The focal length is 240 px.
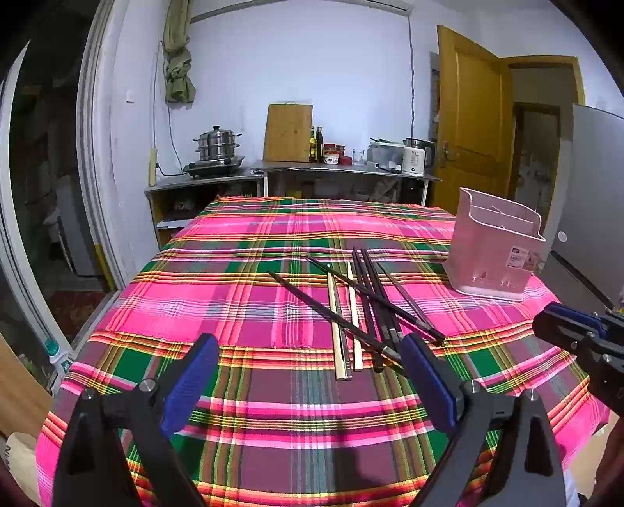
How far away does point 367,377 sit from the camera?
0.192 meters

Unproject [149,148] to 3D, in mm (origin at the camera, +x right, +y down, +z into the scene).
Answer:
(-937, -705, 1062)

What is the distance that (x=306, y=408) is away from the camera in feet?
0.547

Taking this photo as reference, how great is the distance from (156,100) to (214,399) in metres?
1.656

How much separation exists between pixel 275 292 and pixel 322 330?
86 millimetres

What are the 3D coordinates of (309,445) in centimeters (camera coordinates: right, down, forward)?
(0.1, 12.7, 13.8)

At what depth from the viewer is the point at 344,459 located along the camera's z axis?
128 millimetres

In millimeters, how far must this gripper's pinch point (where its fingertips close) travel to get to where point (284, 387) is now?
87

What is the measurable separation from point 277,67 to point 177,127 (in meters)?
0.853

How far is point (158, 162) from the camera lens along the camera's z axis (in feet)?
3.951

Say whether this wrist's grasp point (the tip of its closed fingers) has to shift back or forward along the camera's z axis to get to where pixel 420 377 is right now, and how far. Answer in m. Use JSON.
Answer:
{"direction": "back", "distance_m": 0.046}

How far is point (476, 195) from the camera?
30.6 centimetres

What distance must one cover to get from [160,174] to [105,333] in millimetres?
1436

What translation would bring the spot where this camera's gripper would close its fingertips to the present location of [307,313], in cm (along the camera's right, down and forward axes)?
(-0.1, 1.6, 13.6)

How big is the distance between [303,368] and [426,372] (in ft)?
0.461

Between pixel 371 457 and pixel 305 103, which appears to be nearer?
pixel 371 457

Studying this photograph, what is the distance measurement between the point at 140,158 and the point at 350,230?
128.2 cm

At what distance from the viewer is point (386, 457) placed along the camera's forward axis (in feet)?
0.414

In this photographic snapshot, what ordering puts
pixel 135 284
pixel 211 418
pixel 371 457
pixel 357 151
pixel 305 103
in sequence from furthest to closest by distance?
pixel 357 151
pixel 305 103
pixel 135 284
pixel 211 418
pixel 371 457

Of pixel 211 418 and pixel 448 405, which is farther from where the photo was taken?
pixel 211 418

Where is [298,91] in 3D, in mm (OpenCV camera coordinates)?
(-68, -1243, 1363)

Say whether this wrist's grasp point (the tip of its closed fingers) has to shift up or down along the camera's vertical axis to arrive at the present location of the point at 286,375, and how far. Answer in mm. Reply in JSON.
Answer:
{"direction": "down", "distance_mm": 59}

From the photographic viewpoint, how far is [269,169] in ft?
4.012

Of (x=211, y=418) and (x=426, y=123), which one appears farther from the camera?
(x=426, y=123)

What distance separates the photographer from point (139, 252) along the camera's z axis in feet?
3.864

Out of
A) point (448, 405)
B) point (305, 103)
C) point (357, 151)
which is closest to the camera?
point (448, 405)

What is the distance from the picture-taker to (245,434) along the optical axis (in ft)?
0.471
